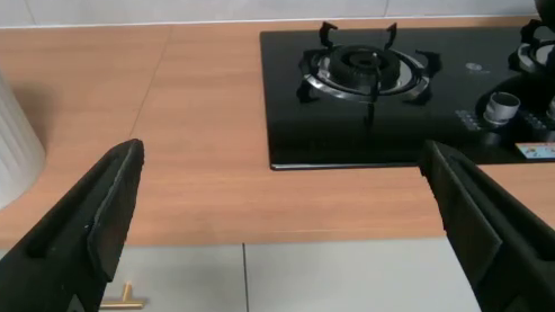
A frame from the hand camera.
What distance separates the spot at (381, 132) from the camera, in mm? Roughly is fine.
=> 519 mm.
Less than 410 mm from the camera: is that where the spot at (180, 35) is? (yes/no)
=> No.
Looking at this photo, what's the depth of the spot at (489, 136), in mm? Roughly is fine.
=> 525 mm.
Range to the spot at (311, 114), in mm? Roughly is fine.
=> 542 mm.
